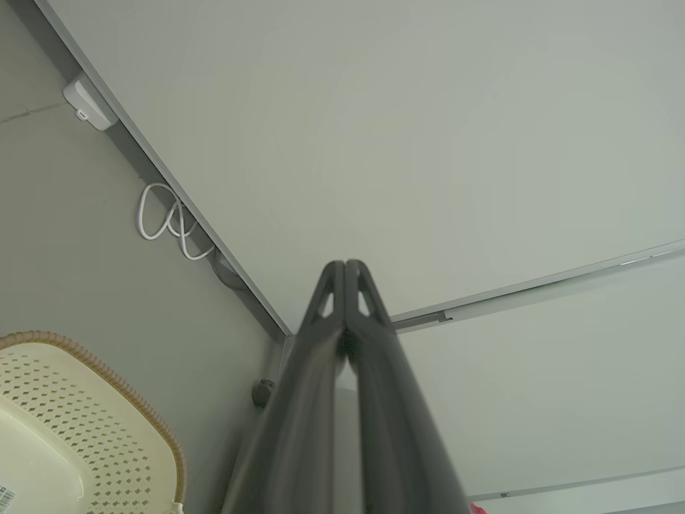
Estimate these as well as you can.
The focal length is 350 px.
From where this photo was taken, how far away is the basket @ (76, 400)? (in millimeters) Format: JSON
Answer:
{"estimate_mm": 423}
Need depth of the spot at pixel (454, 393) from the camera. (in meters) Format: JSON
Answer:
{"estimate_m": 1.103}
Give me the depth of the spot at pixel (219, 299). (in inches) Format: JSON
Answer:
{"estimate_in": 34.2}
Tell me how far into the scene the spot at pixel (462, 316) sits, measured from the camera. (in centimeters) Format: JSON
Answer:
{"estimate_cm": 90.6}
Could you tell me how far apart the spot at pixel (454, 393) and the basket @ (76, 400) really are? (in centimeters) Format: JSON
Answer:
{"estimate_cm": 99.4}
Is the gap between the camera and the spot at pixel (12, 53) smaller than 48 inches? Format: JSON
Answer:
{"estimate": true}
